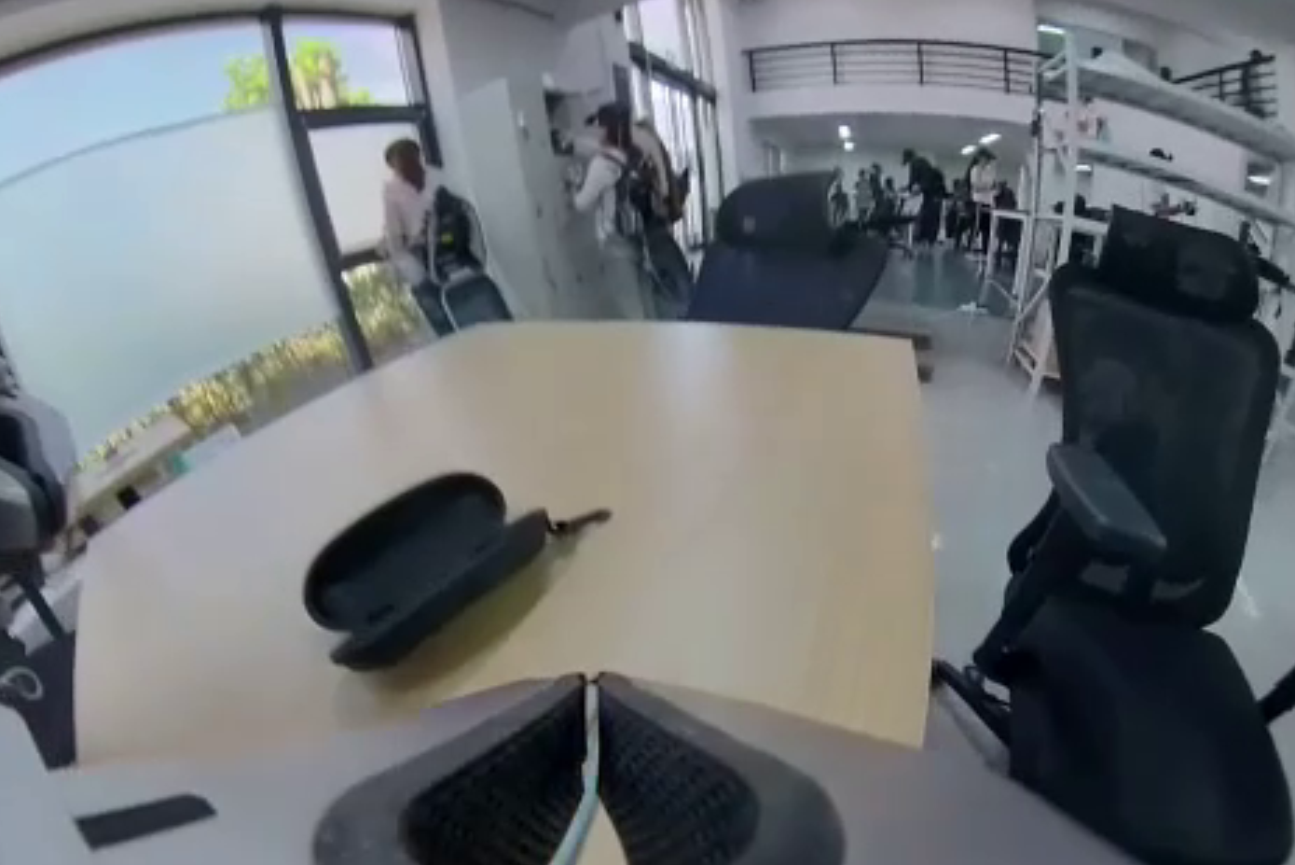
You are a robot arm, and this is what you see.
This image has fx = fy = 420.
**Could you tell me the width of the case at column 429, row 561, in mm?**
about 161 mm

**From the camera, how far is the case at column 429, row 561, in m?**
about 0.300 m

